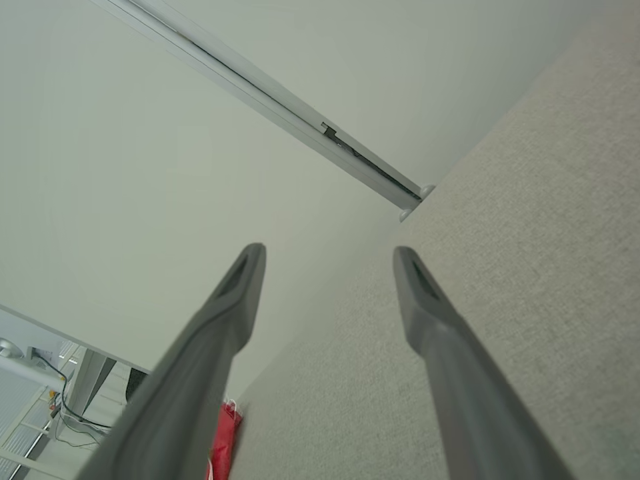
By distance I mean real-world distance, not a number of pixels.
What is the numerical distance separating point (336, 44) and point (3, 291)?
1.201 meters

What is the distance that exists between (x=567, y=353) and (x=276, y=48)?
62.6cm

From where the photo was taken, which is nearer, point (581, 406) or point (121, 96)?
point (581, 406)

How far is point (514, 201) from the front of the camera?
0.259m

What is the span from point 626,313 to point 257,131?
64.2 centimetres

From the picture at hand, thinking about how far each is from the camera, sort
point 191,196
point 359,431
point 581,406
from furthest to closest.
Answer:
point 191,196, point 359,431, point 581,406

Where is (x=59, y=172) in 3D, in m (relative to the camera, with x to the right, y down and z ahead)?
(-0.601, -0.156, 0.756)

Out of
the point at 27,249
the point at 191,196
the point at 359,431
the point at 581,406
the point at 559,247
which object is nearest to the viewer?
the point at 581,406

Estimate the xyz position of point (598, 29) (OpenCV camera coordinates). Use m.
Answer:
(0.268, -0.203, 0.288)

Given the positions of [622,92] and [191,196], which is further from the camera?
[191,196]

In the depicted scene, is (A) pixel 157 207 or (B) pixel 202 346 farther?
(A) pixel 157 207

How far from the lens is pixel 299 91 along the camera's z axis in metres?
0.626

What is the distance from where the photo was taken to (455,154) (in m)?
0.662

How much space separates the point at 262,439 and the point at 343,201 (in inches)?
18.98

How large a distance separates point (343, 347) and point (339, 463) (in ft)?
0.397

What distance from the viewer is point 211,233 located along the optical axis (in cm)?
81.7

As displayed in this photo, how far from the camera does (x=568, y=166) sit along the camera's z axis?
0.229 m

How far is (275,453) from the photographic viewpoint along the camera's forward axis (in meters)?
0.383

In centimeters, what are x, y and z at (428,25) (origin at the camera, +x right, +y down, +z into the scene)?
(18.6, -37.1, 54.3)

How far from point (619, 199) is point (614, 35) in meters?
0.192

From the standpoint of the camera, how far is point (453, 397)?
0.211 ft

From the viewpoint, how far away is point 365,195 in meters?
0.725

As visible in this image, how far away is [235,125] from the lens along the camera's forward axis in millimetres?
665
